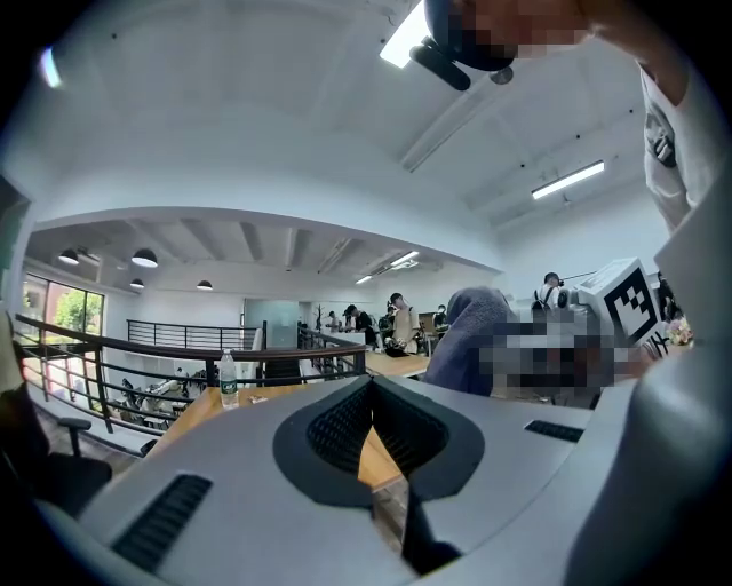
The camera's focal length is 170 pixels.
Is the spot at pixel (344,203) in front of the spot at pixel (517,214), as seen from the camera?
yep
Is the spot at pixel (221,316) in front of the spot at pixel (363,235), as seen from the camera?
nope
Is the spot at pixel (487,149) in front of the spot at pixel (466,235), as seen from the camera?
yep
